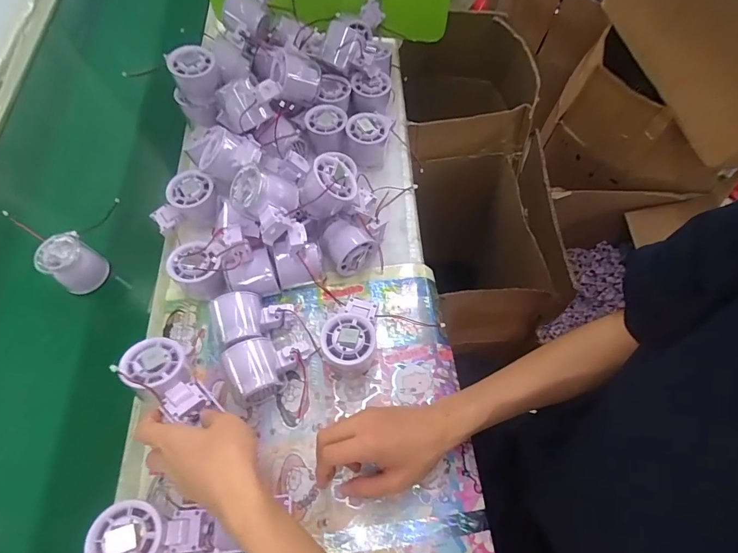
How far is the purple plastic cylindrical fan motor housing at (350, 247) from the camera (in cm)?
48.7
